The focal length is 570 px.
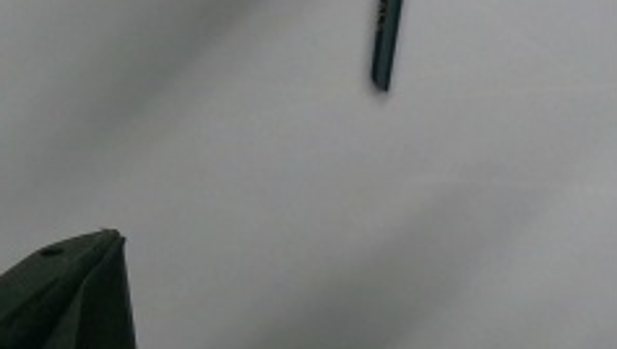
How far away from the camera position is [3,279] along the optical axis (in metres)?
0.07

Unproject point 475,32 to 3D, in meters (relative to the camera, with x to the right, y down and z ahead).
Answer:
(0.045, -0.038, 0.151)

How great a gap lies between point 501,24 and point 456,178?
0.141ft

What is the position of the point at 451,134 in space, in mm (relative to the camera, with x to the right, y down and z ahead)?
(38, -11, 149)

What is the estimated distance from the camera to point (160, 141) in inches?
5.79

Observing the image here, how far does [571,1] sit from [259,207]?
10.1 cm

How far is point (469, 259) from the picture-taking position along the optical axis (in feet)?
0.48

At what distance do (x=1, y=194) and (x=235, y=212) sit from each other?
57mm

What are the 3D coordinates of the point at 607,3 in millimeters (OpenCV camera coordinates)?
(82, -47, 153)

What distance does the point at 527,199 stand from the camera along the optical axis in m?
0.15

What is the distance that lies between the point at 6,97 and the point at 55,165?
2.0 cm

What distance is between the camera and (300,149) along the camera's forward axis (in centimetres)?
14.8

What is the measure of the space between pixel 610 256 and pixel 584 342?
25 mm

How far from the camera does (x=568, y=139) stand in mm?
149

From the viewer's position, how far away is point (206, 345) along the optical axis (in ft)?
0.47

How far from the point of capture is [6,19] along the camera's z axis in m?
0.15

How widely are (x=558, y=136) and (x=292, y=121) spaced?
0.235 ft

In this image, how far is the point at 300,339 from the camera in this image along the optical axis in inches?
5.64
